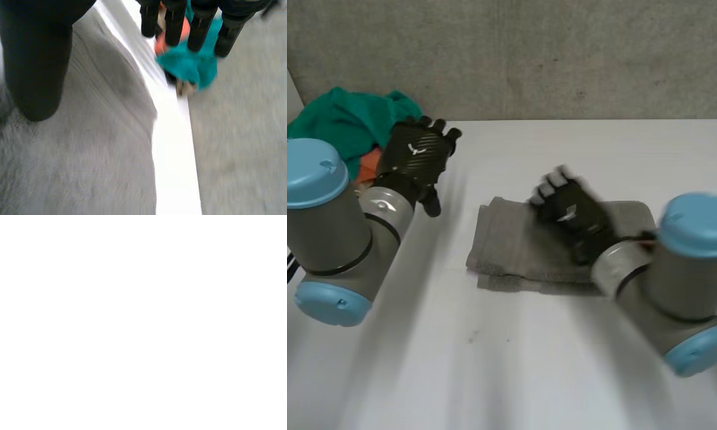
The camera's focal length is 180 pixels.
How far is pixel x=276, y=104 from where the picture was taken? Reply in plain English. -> About 56.4 cm.
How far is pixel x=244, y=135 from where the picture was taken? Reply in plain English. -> About 57.0 cm.
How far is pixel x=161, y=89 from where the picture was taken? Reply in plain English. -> About 42.9 cm.
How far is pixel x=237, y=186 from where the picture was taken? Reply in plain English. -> About 52.0 cm.
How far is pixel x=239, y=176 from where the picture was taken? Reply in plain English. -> About 52.8 cm.
